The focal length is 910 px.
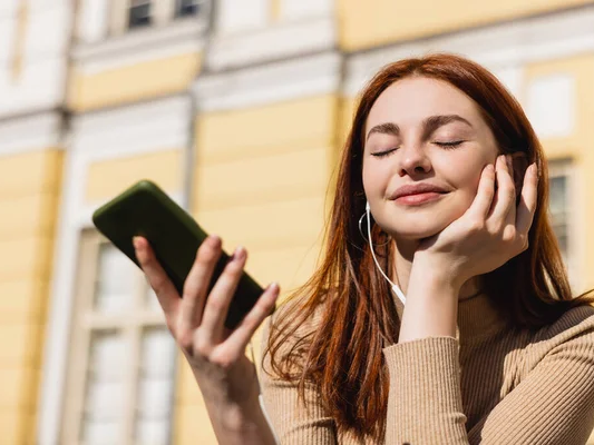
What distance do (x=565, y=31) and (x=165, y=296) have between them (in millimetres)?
3910

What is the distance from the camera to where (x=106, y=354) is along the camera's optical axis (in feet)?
18.9

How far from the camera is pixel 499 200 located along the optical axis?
1.48 m

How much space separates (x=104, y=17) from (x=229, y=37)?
116 centimetres

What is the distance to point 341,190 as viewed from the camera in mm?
1715

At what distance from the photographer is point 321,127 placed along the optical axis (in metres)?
4.96

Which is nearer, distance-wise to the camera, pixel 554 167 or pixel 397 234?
pixel 397 234

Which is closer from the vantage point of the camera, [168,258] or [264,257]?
[168,258]

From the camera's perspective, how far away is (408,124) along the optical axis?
1548mm

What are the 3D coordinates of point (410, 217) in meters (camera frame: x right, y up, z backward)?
(0.19, 0.01, -1.49)

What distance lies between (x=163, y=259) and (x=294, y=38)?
4.27 meters

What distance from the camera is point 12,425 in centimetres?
560

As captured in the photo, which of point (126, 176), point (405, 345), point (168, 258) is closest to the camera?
point (168, 258)

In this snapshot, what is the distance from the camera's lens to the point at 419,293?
4.77 feet

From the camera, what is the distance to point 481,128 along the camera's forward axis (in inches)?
61.7

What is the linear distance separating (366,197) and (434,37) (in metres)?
3.31

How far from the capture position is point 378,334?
158 centimetres

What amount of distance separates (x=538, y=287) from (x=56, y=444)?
457 centimetres

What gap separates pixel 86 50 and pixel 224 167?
1.50 metres

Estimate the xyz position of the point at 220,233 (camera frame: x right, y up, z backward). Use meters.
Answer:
(-0.44, -0.06, -5.20)

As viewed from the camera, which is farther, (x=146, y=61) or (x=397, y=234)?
(x=146, y=61)

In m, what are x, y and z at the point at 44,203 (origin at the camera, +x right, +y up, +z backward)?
(-1.63, 0.13, -5.84)

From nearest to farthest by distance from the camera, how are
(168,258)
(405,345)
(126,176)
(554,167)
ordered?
(168,258) < (405,345) < (554,167) < (126,176)
